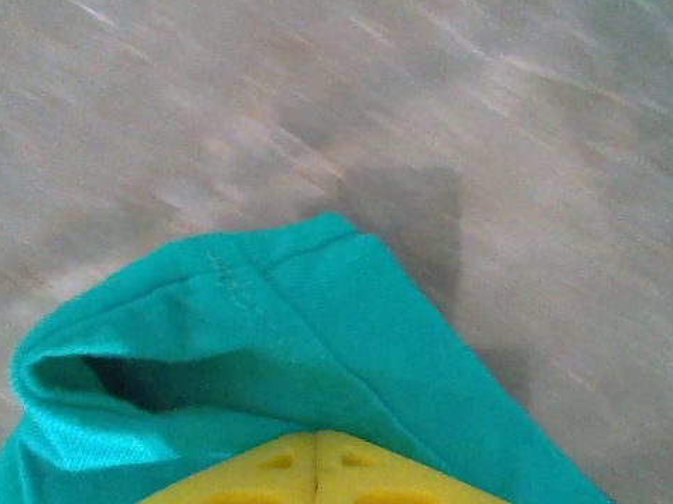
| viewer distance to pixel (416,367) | 8.9 cm |
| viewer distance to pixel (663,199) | 9.1 cm |
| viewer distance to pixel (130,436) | 8.5 cm |
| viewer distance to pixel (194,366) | 9.0 cm |
